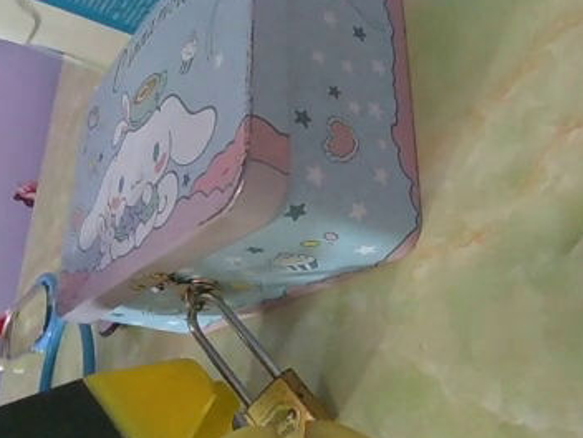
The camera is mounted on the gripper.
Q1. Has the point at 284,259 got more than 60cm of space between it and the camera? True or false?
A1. False

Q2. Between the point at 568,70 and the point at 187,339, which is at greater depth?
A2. The point at 187,339

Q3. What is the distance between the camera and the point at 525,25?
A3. 20.9cm

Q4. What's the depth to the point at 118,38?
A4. 40.7cm

